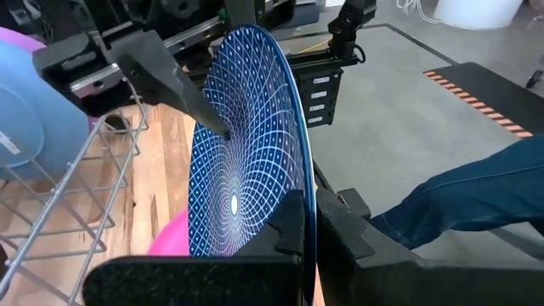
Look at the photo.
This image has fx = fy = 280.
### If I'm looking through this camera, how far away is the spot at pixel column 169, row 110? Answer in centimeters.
59.6

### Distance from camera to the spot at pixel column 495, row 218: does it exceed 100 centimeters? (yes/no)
No.

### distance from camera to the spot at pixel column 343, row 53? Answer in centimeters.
68.0

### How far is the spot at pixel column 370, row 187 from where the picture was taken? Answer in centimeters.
116.5

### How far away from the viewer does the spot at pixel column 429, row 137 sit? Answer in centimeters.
137.9

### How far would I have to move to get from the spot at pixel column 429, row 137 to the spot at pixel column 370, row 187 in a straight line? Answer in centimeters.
49.1

